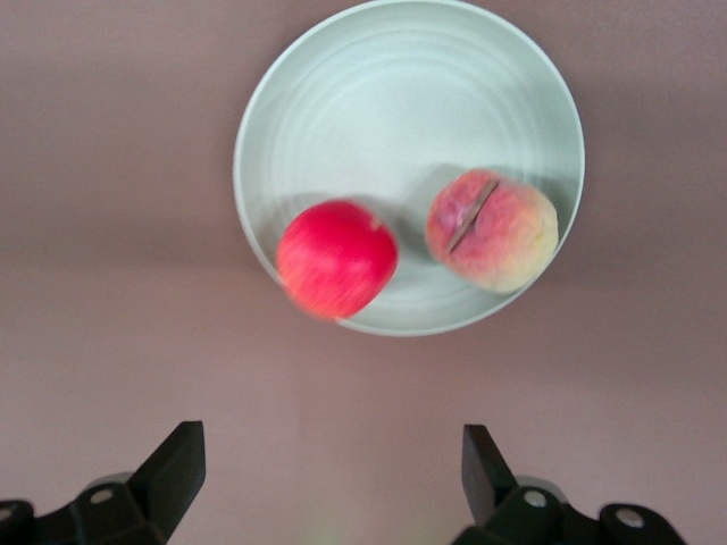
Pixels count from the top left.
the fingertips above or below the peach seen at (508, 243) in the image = below
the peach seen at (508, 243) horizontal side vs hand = right
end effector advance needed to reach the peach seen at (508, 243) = 8.9 centimetres
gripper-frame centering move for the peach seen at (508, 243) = right 9.1 centimetres, then up 6.7 centimetres
